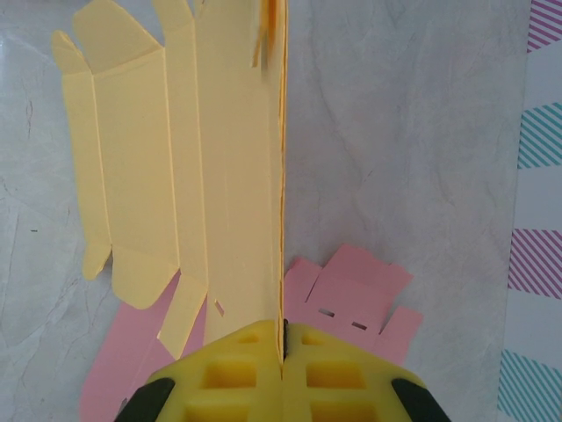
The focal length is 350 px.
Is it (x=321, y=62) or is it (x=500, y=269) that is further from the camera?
(x=500, y=269)

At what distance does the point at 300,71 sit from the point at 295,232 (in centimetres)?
18.2

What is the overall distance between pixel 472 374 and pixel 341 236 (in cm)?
29.1

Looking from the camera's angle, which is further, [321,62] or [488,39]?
[488,39]

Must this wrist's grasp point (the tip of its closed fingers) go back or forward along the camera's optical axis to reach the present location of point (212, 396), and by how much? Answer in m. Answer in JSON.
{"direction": "back", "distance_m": 0.033}

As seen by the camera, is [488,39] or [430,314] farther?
[488,39]

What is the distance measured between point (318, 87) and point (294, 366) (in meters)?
0.374

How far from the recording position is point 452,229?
46.6 centimetres

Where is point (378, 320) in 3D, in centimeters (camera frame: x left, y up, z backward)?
(-12.4, -13.2, -41.9)

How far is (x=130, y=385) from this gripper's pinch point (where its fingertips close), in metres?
0.305

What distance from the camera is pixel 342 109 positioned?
0.407 m

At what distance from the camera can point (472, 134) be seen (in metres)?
0.477

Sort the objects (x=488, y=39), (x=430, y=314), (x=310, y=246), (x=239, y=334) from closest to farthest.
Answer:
1. (x=239, y=334)
2. (x=310, y=246)
3. (x=430, y=314)
4. (x=488, y=39)

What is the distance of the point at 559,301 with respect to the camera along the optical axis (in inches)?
17.21

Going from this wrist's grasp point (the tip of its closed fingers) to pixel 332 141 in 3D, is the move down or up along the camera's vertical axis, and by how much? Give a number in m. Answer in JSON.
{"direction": "up", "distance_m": 0.117}

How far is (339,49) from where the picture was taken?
1.330 feet

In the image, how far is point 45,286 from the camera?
12.04 inches

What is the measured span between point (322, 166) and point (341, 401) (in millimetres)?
354

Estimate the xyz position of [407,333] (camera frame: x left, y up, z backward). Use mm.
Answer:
(-167, -155, -438)

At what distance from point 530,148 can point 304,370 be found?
0.570 meters

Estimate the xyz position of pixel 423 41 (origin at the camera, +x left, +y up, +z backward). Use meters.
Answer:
(-0.192, 0.223, -0.447)

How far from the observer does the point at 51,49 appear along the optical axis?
30.6cm

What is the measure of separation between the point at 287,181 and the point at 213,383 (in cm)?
32.2

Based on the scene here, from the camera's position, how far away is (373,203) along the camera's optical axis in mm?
423

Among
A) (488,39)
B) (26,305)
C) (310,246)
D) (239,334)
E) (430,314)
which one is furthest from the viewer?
(488,39)

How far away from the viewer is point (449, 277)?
46.4cm

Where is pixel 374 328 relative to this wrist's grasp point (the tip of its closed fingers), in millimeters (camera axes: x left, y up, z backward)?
(-117, -106, -326)
